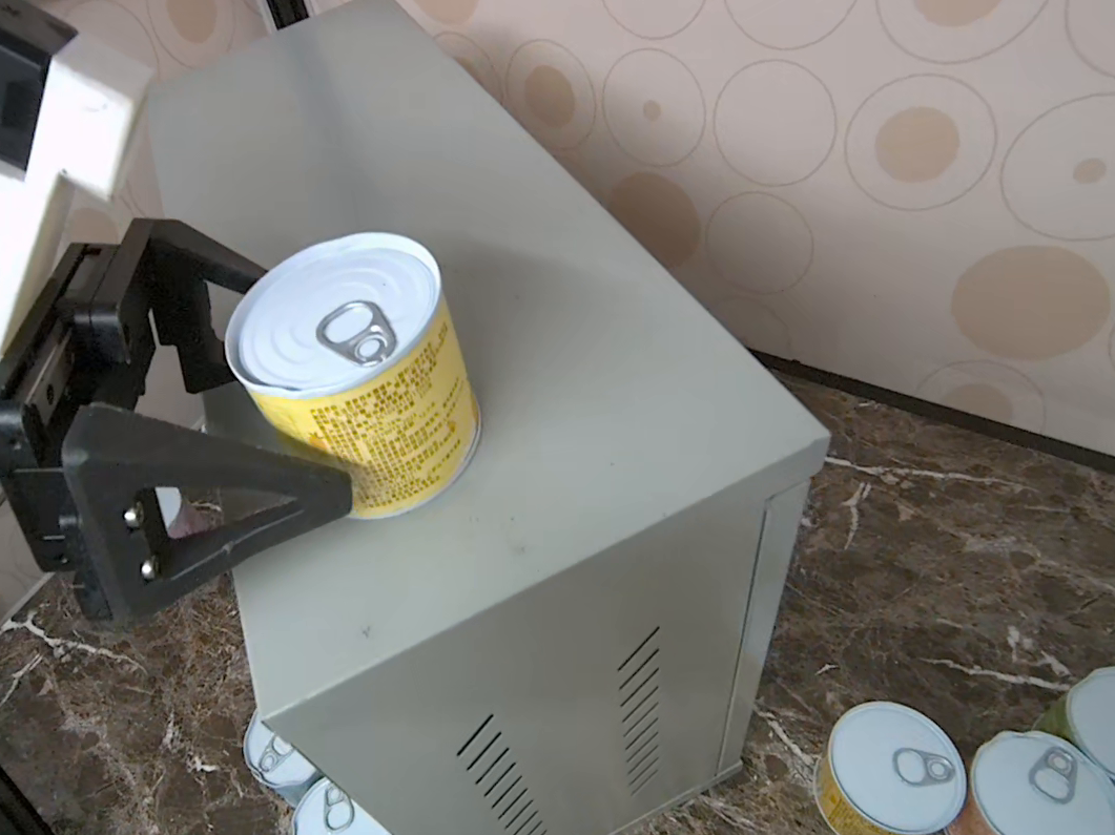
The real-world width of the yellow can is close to 6.3 centimetres.
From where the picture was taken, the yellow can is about 22.1 centimetres away.
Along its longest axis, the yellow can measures 9.5 centimetres.
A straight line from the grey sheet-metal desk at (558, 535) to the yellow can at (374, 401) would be 7.4 centimetres long.
